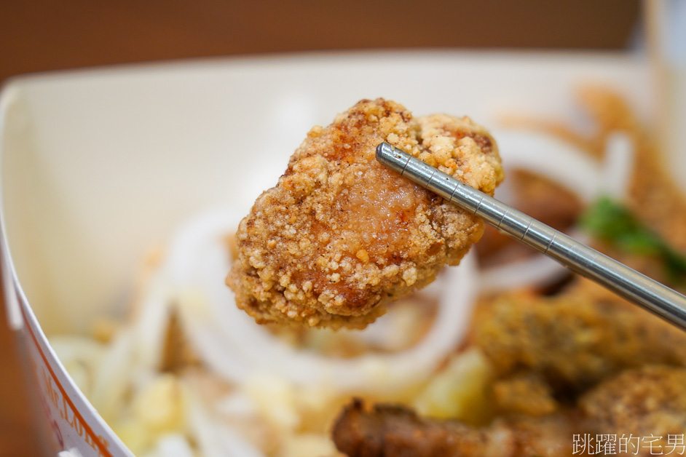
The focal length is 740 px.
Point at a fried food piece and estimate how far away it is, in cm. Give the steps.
Pixel: (357, 218)
Endpoints: (239, 306), (482, 129)
Span in pixels = √((482 - 239)² + (306 - 129)²) = 301 px
Real span ≈ 5.6 cm
Distance from the camera = focal length · real span / span in pixels = 740 · 5.6 / 301 = 13.8 cm
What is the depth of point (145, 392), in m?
0.204
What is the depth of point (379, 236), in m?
0.137
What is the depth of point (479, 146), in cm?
14.1
